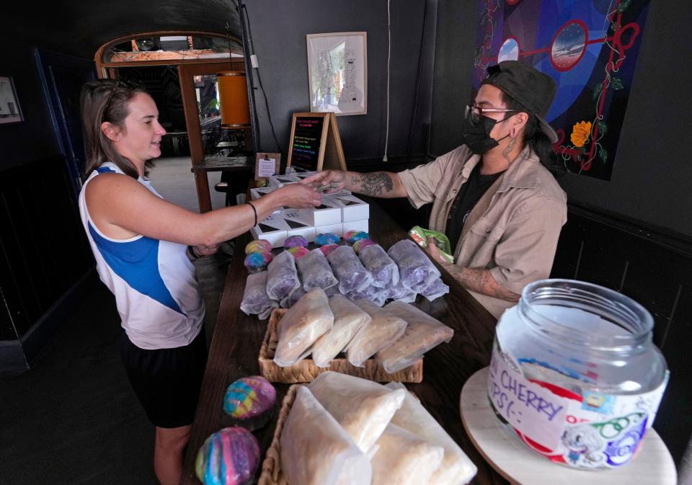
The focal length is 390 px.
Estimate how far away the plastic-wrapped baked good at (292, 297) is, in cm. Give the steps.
Edge pixels: (281, 307), (304, 289)
Real size ≈ 8.9 cm
Apparent size = √((304 − 281)² + (307 − 289)²) = 29 px
Depth = focal length × real size ÷ apparent size = 390 × 8.9 ÷ 29 = 119.7 cm
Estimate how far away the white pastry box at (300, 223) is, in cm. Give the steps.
Edge pixels: (280, 212), (313, 239)
Real size ≈ 19.7 cm
Apparent size = √((313 − 280)² + (239 − 212)²) = 43 px
Depth = focal length × real size ÷ apparent size = 390 × 19.7 ÷ 43 = 178.7 cm
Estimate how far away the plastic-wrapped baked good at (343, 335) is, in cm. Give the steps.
Edge pixels: (361, 309), (314, 363)
Real size ≈ 16.9 cm
Apparent size = √((361 − 314)² + (363 − 309)²) = 72 px
Depth = focal length × real size ÷ apparent size = 390 × 16.9 ÷ 72 = 91.5 cm
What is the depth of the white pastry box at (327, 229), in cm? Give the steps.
Edge pixels: (315, 233), (343, 229)
Real size ≈ 12.8 cm
Apparent size = √((343 − 315)² + (233 − 229)²) = 28 px
Depth = focal length × real size ÷ apparent size = 390 × 12.8 ÷ 28 = 178.3 cm
